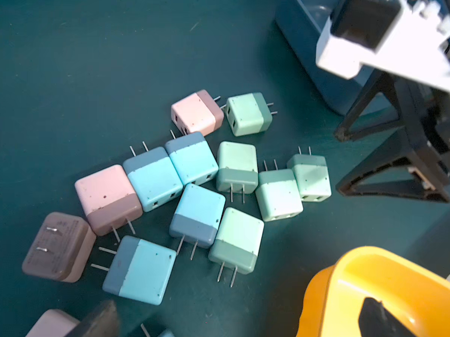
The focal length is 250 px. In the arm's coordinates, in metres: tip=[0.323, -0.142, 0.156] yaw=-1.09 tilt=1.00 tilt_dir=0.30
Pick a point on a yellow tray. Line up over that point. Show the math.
Yellow tray: pixel (432, 307)
Where the gripper would land: (195, 302)
Gap right in the picture: about 0.217 m
Gap up in the picture: about -0.005 m
Picture right, in the arm's axes = (cos(yaw), sin(yaw)) = (cos(-1.09), sin(-1.09)) = (0.462, -0.887)
Picture up, in the arm's axes = (-sin(yaw), cos(yaw)) = (0.887, 0.462)
Move = gap right * picture right + gap up * picture up = 0.217 * (0.462, -0.887) + (-0.005) * (0.887, 0.462) = (0.096, -0.195) m
New position = tip + move = (0.323, -0.142) + (0.096, -0.195) = (0.419, -0.337) m
Length of the move = sqrt(0.096^2 + (-0.195)^2) = 0.217 m
Lined up already (within 0.02 m)? 0.217 >= 0.02, so no
